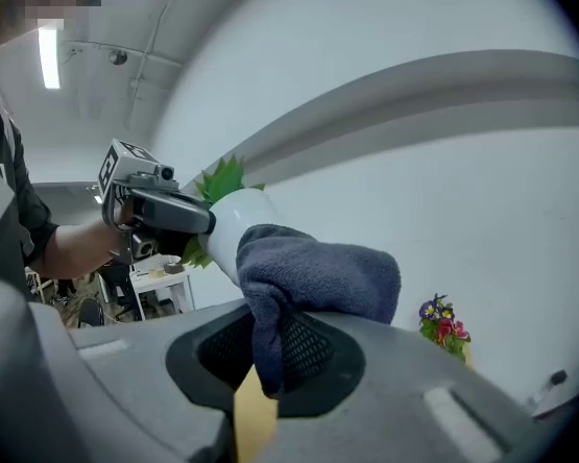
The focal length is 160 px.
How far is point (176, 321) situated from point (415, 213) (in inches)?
21.17

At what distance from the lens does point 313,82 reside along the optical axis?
33.5 centimetres

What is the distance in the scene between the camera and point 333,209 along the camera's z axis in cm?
53.2

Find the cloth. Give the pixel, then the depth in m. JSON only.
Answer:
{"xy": [317, 275], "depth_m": 0.078}

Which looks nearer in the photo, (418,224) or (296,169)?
(418,224)

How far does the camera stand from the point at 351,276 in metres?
0.08

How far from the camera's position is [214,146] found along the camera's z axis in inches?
24.81

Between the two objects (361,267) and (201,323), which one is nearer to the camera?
(201,323)

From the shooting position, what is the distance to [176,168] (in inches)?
37.43

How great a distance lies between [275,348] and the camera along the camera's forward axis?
0.09 metres

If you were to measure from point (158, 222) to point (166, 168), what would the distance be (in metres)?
0.10

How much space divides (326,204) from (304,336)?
505 millimetres

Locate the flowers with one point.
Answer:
(441, 324)

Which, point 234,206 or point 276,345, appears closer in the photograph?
point 276,345

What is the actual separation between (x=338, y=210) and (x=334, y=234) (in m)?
0.08

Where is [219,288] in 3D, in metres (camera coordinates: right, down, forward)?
(-0.507, 0.427, 1.062)

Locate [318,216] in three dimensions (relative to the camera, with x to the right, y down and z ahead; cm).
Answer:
(10.6, -5.4, 56.7)

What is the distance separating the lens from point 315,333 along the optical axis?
7.1 centimetres

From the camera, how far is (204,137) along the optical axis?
676 mm
